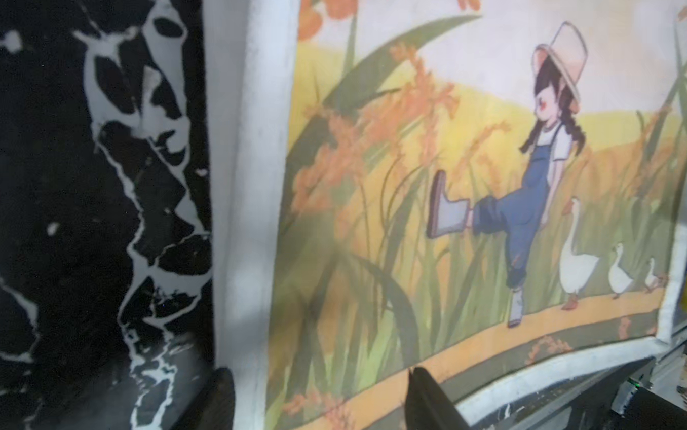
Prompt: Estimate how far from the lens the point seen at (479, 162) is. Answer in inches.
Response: about 5.4 inches

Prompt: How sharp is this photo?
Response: Somewhat soft and blurry.

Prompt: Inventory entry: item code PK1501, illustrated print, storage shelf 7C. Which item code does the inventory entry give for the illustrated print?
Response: The item code given is PK1501.

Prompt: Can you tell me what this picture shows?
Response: A white-bordered printed illustration of a girl in blue overalls striding along a path with geese behind her lies on a black surface with white marble-like veins, with dark gripper tips at the bottom edge.

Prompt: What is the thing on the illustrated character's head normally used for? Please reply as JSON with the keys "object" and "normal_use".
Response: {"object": "hat", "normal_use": "shading the head and face from the sun"}

